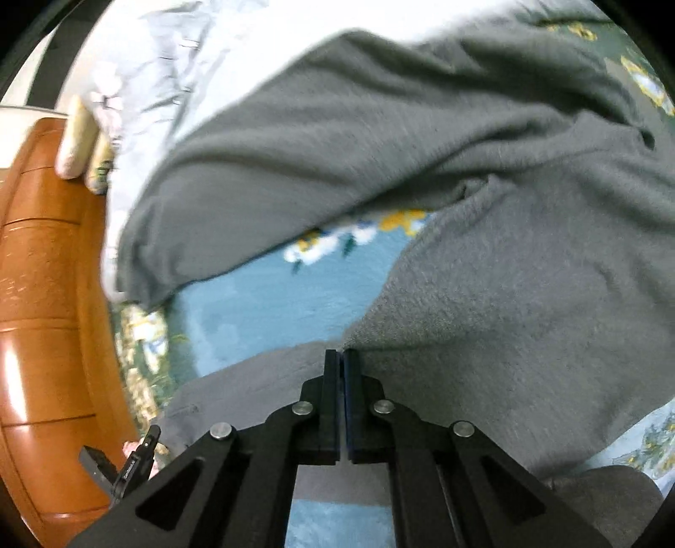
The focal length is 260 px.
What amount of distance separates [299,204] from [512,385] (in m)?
0.205

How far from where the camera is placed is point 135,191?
303mm

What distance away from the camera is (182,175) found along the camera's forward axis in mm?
219

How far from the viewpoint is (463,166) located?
14.3cm

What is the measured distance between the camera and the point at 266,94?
169 mm

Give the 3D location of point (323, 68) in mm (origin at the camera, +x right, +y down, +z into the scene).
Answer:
(-10, -176, 149)

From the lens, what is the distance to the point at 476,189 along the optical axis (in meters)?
0.147

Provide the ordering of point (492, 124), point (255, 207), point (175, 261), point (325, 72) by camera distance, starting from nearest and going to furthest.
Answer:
point (492, 124)
point (325, 72)
point (255, 207)
point (175, 261)

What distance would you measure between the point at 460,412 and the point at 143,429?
29.62 inches

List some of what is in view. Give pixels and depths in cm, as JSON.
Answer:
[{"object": "grey garment", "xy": [485, 274], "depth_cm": 14.2}]

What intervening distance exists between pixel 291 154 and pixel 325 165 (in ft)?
0.093

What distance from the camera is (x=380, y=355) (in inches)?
5.90

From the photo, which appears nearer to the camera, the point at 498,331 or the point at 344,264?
the point at 498,331

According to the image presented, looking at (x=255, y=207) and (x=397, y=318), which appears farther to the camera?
(x=255, y=207)

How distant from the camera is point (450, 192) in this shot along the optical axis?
0.529 feet

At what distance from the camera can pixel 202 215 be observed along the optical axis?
0.761ft

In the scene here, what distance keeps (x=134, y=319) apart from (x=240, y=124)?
19.76 inches

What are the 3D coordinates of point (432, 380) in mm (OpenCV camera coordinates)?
(59, 56, 146)
